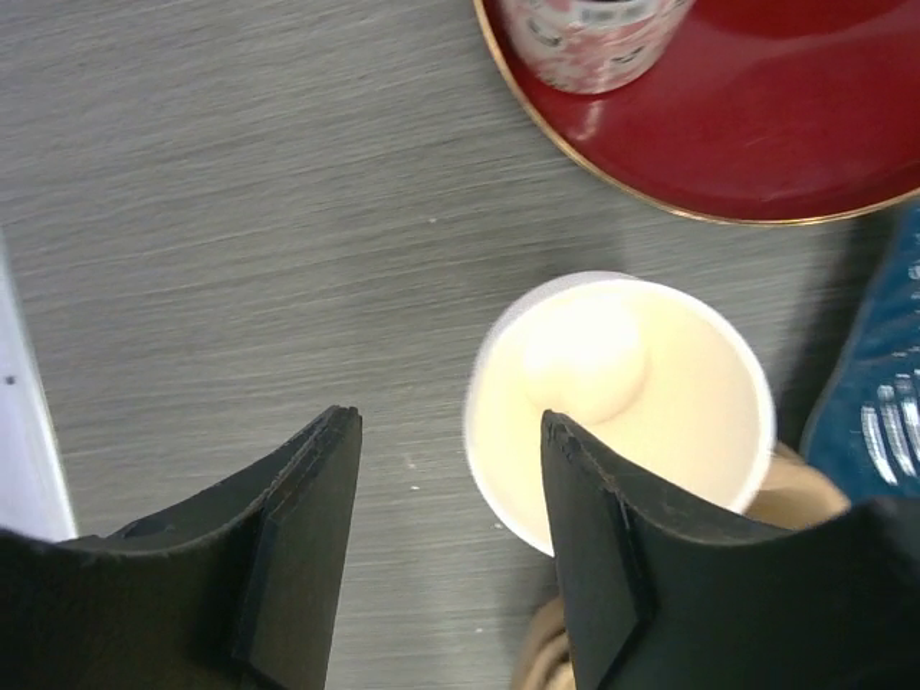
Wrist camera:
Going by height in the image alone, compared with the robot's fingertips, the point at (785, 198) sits higher.
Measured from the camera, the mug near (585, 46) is 223 millimeters away.
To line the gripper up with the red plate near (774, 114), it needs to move 164 millimeters to the right.
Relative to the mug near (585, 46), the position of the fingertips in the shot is lower.
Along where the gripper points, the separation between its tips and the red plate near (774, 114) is 191 millimeters.
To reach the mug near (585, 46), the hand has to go right.
